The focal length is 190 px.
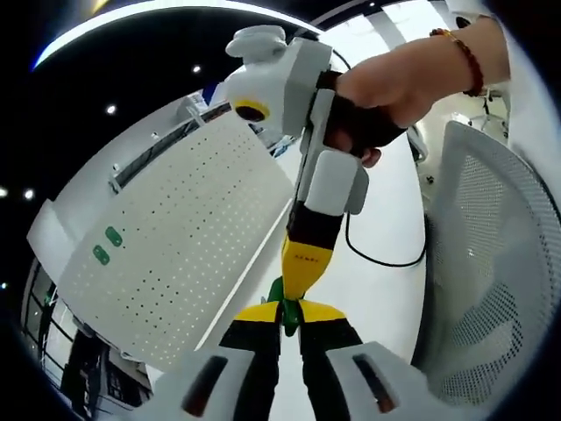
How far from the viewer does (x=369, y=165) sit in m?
0.141

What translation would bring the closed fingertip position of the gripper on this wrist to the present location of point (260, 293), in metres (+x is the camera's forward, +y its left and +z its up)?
(0.262, 0.052, -0.126)

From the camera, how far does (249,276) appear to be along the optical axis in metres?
0.459

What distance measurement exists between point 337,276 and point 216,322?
31.9 centimetres

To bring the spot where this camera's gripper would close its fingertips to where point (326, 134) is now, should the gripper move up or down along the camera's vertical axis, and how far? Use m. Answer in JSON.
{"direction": "up", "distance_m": 0.091}

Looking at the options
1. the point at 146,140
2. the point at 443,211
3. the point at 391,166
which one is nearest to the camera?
the point at 443,211

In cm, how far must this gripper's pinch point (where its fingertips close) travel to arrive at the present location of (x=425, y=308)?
21.3

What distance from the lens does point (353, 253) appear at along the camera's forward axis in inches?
12.60

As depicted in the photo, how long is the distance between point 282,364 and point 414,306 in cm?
21.4

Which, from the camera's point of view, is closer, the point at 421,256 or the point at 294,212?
the point at 294,212

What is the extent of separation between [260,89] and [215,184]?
39.4 cm

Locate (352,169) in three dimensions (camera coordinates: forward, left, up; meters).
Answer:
(0.081, -0.031, 0.021)

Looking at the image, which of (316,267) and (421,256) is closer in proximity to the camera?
(316,267)

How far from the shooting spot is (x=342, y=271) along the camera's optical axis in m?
0.306

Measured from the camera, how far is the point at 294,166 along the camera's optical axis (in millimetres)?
943

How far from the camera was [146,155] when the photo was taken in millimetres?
1901

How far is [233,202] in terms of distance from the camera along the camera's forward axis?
0.484 meters

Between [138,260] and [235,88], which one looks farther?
[138,260]

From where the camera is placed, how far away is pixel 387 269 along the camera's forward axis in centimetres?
25.1

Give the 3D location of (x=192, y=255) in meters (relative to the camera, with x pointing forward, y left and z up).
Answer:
(0.383, 0.215, -0.095)

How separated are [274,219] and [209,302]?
1.036ft

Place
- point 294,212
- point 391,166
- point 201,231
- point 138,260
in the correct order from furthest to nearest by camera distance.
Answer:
point 391,166, point 201,231, point 138,260, point 294,212

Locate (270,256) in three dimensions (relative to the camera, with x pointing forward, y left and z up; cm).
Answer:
(47.3, 3.9, -11.0)

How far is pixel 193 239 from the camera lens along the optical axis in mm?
391

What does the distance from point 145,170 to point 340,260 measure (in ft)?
1.492

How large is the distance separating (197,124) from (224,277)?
3.147 m

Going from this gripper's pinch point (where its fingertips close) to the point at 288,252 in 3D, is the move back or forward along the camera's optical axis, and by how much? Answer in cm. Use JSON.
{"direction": "back", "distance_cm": 2.8}
